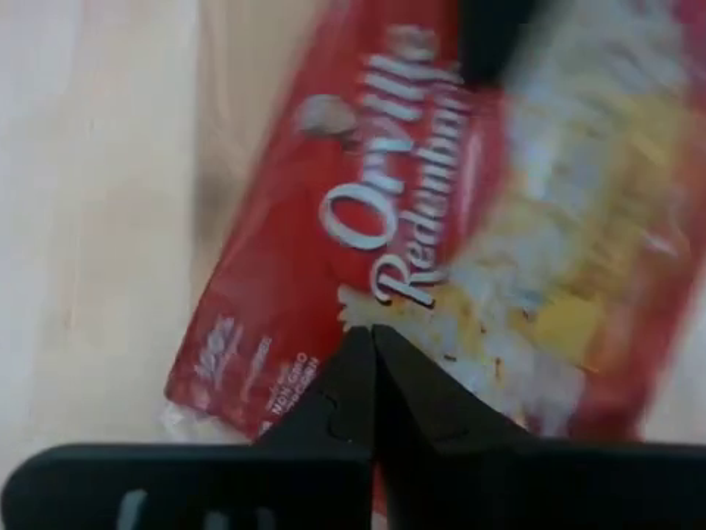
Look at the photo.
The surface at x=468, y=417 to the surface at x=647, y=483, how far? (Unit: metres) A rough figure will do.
0.03 m
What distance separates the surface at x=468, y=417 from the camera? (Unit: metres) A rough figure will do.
0.07 m
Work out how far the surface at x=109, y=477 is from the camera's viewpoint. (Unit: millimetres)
33 mm
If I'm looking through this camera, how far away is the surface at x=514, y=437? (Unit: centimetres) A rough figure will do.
6 cm
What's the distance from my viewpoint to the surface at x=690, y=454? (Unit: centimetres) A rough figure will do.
4 cm
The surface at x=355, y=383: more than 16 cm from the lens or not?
no
